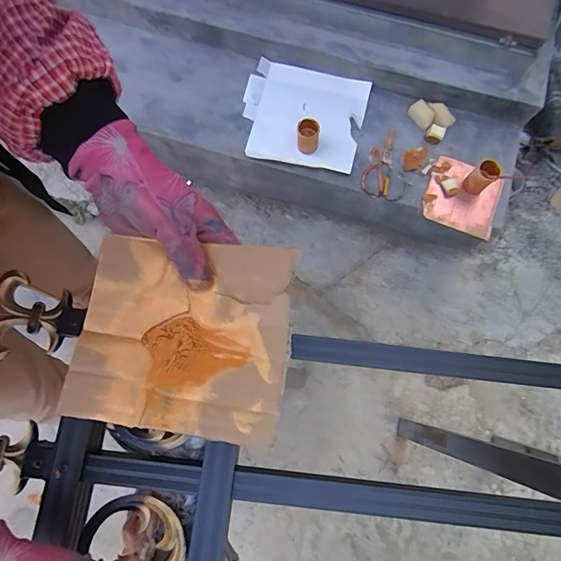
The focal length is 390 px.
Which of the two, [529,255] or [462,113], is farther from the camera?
[529,255]

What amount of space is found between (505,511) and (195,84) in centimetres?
108.9

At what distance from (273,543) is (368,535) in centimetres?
24.8

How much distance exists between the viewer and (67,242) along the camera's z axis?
0.67 metres

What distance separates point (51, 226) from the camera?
0.63 m

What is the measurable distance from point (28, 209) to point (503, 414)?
3.941 ft

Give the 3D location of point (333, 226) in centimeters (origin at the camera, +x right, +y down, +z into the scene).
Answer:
(15.8, -16.0, 117.1)

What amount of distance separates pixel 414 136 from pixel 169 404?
97.3cm

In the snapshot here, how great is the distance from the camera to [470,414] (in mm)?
1088

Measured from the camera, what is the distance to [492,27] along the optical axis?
898 mm

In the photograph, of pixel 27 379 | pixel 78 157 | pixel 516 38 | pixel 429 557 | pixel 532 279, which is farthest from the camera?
pixel 532 279

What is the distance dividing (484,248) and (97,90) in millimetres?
1145

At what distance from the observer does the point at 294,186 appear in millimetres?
1079

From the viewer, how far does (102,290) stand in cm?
30.0

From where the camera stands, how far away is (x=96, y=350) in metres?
0.29

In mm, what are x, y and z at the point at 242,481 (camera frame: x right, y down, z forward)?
(-36, 188, 370)

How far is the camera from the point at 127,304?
0.985 feet

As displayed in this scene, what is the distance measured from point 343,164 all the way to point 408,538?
3.201ft

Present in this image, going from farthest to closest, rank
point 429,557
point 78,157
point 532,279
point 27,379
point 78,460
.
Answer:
point 532,279
point 429,557
point 27,379
point 78,460
point 78,157

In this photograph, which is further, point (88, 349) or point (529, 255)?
point (529, 255)

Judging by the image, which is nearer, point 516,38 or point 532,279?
point 516,38

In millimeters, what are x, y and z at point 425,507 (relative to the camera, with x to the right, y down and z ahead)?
(136, 213, 371)

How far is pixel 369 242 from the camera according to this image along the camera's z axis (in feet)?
3.84
